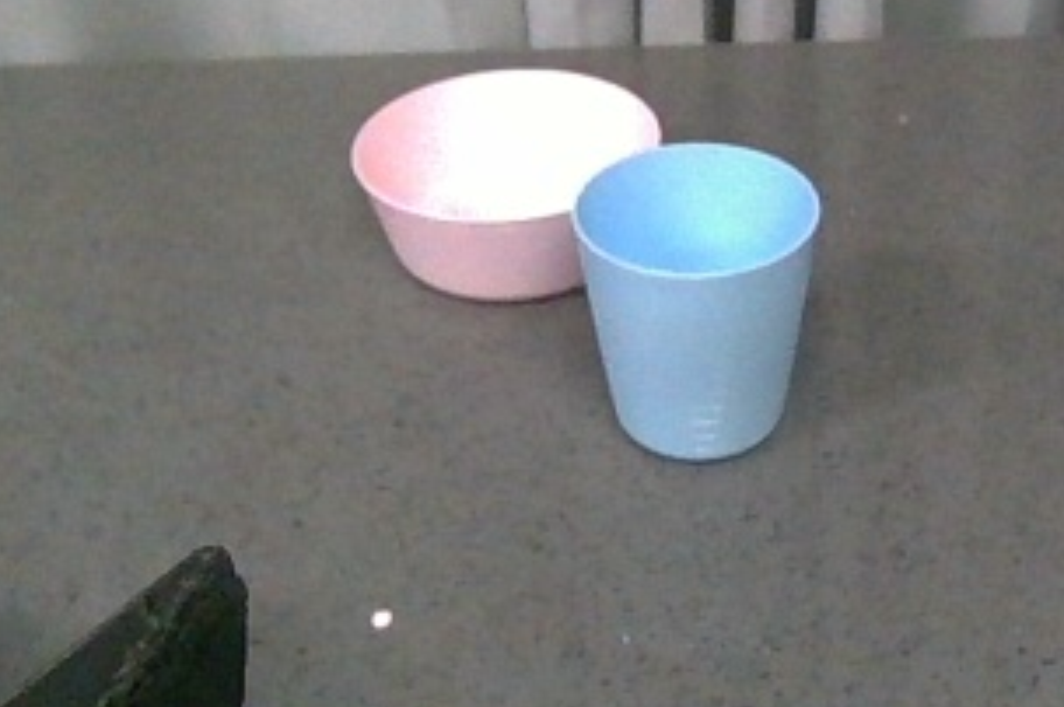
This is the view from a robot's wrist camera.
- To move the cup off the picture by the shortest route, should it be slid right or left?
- right
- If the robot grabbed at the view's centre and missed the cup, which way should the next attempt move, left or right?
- right
